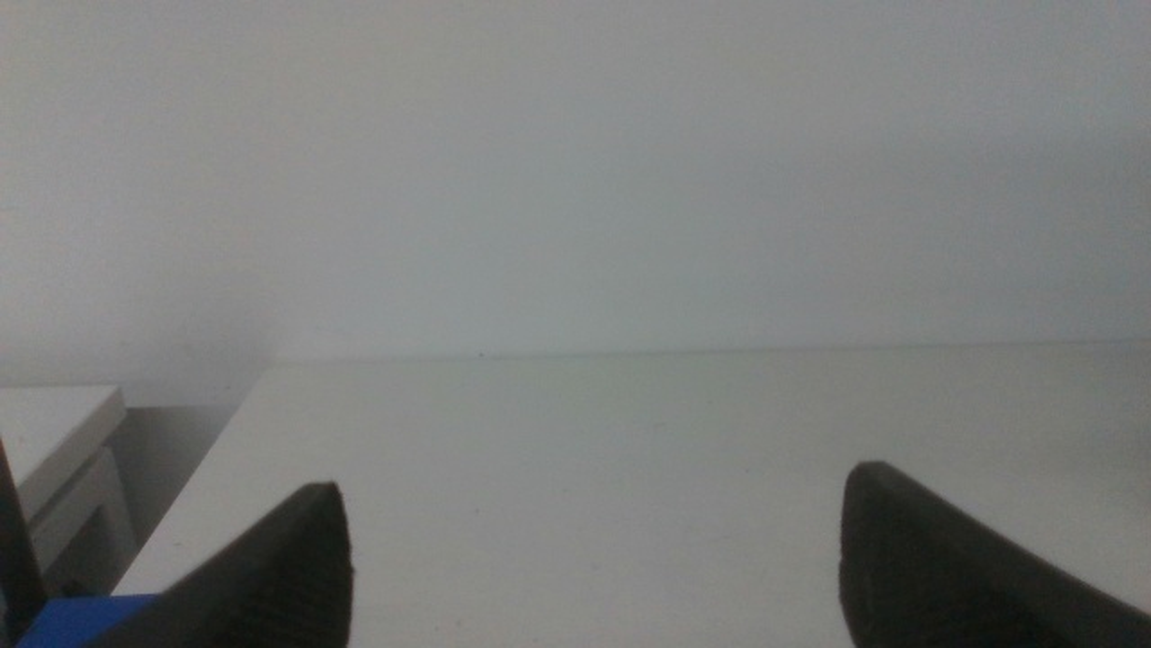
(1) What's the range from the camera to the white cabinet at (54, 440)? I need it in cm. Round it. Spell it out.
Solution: Fifty-four centimetres
